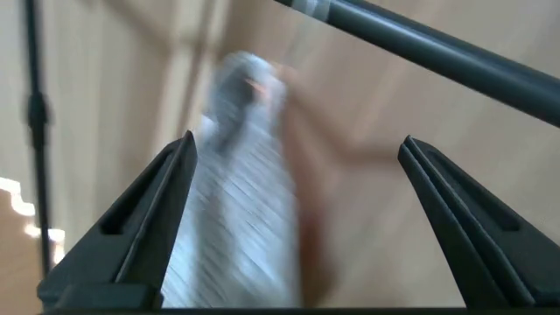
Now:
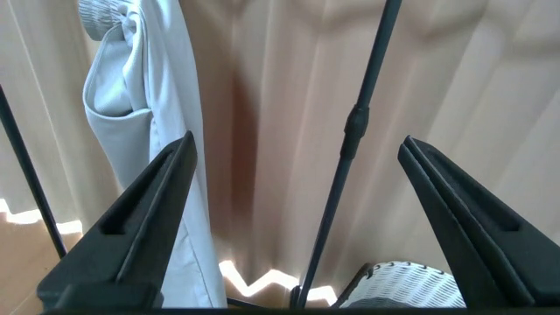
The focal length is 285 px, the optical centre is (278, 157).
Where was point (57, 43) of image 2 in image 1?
[133, 114]
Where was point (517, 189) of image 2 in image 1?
out of view
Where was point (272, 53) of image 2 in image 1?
[366, 221]
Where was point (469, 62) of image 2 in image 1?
out of view
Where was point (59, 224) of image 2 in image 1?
hidden
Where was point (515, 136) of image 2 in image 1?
out of view
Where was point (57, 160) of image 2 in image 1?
[90, 207]
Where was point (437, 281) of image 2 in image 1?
out of view
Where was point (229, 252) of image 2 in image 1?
out of view
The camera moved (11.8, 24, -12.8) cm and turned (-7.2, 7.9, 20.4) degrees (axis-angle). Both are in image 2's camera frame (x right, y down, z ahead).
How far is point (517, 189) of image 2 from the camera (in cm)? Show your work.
In image 1: out of view, so can't triangulate
Depth ≈ 65.2 cm
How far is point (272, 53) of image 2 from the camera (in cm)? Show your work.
In image 1: (366, 221)
Lens distortion: small
Corrected for the turn = (366, 221) rotated by (7.2, -7.9, -20.4) degrees = (334, 157)
Parallax in y = 157 - 53 = 104 px
Pixels from centre = 157 - 157 = 0 px
Depth = (focal length × move down - pixels from centre × move ahead) / parallax = (285 × 24 - 0 × (-12.8)) / 104 = (6840 - 0) / 104 = 6840 / 104 = 65.8 cm
